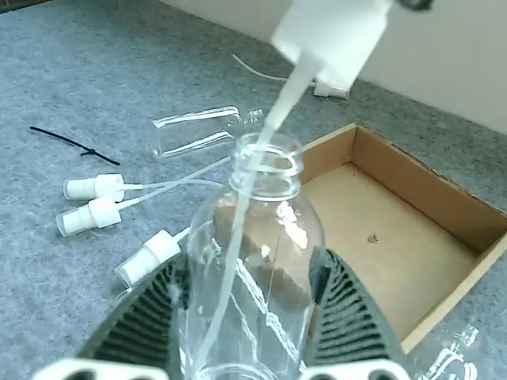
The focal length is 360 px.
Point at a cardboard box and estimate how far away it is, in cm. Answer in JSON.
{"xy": [416, 237], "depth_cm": 28.8}
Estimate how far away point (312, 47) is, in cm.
10.3
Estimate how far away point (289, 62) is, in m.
0.489
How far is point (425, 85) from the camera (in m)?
0.429
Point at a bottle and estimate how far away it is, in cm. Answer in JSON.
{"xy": [261, 338], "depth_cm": 10.8}
